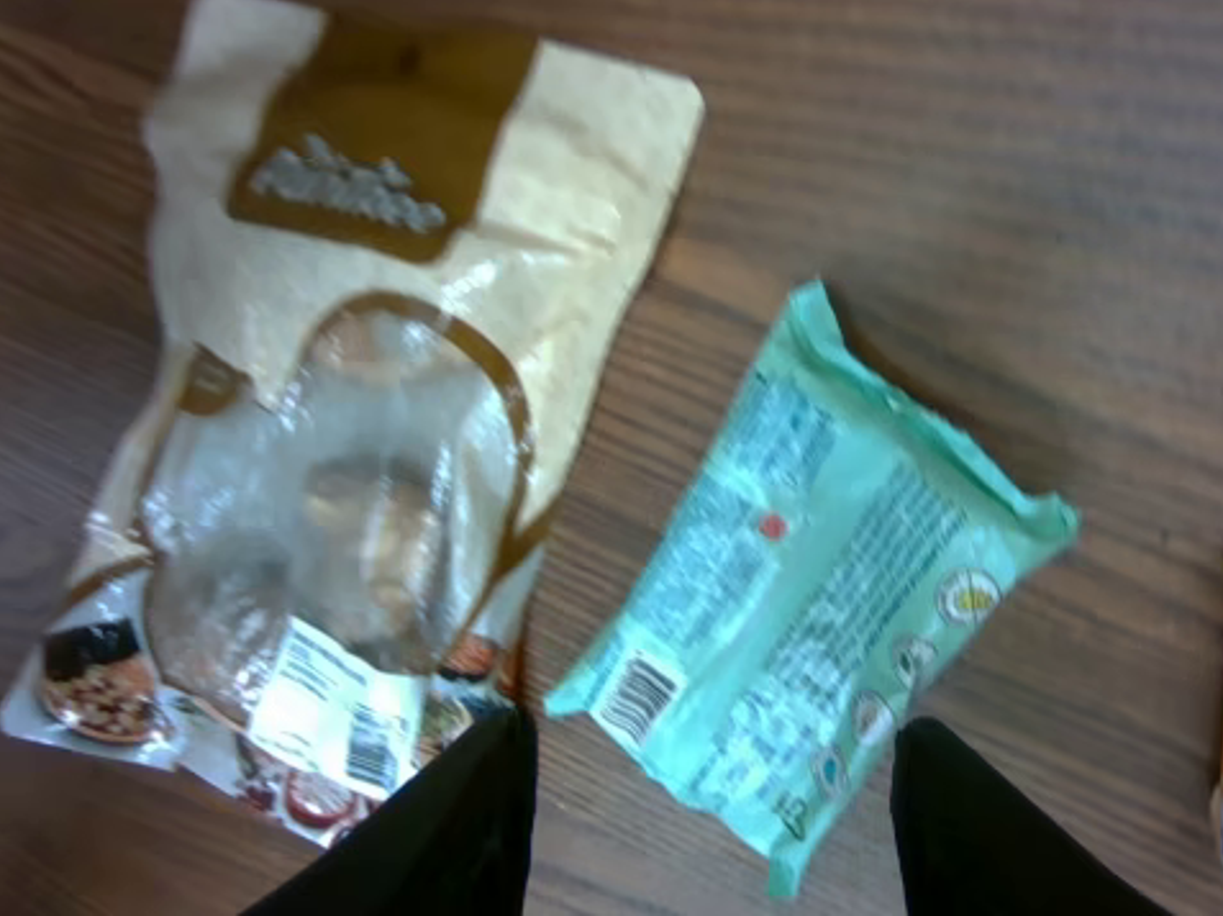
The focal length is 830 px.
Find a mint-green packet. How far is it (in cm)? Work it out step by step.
Position in the image: (857, 534)
Edges: (683, 500), (921, 687)
Size in the image = √((921 − 683)² + (687 − 500)²) = 303 px
Actual size ≈ 6.6 cm
Distance from the camera = focal length × actual size ÷ size in the image = 830 × 6.6 ÷ 303 = 18.1 cm
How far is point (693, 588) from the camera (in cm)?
19.3
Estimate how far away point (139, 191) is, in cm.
25.6
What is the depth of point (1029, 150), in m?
0.18
